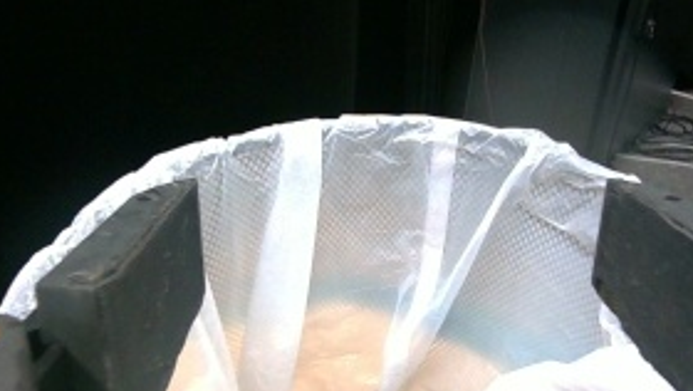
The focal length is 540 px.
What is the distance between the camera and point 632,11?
4.709ft

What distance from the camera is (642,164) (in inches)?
75.21

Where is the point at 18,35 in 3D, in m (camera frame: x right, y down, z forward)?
(-0.530, -0.259, 0.858)

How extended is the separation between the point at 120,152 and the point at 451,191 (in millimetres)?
940

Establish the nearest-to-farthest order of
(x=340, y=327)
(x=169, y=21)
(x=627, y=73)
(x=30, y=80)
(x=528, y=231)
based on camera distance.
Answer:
(x=528, y=231), (x=340, y=327), (x=30, y=80), (x=169, y=21), (x=627, y=73)

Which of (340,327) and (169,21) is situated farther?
(169,21)

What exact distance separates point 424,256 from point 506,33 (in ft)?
4.803

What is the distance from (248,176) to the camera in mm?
255

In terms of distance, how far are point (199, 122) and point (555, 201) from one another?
40.01 inches

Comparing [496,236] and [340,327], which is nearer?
[496,236]

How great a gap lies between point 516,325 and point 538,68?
1.485 metres

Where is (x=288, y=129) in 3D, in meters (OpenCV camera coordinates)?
(-0.028, -0.032, 0.261)

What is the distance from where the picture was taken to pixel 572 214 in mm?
234

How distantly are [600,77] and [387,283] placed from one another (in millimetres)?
1499

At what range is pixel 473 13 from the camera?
1.575m

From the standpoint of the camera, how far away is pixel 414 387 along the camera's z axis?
31.6 cm

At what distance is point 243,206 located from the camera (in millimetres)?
258

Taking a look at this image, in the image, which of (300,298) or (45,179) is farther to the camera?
(45,179)

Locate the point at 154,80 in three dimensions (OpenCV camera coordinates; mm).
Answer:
(-376, -226, 1046)

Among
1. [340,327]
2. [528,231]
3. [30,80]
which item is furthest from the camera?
[30,80]

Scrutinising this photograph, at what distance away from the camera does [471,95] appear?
1.730 meters

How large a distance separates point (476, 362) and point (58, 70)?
0.899m

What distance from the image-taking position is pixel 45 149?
96.2 cm
